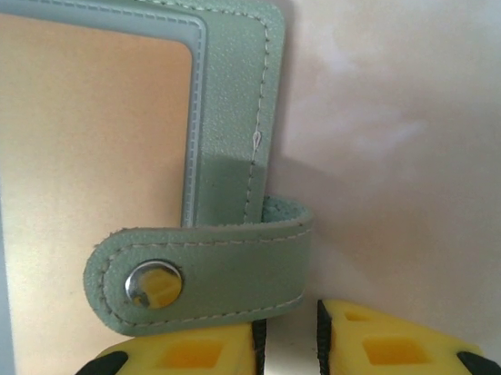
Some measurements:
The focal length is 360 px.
If this photo were rotated 180 degrees, which side would the tan-gold credit card near (95, 100) be on, left or right? right
A vertical line starts at the photo's centre and slides sideways. To reach a side edge without ever crossing the tan-gold credit card near (95, 100), which way should it slide, right or left? right
